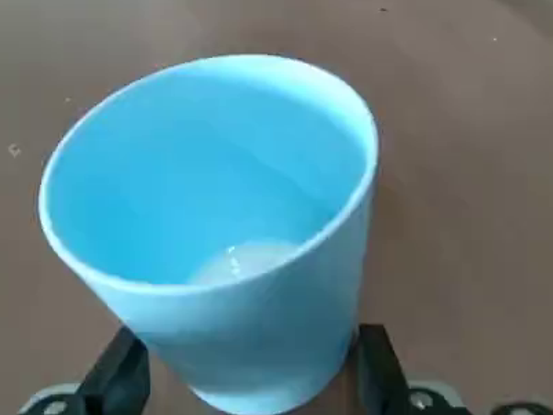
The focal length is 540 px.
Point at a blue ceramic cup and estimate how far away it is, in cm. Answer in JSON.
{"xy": [206, 196], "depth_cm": 16.5}
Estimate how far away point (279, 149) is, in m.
0.158
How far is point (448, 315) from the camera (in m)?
0.171
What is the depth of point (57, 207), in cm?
11.7
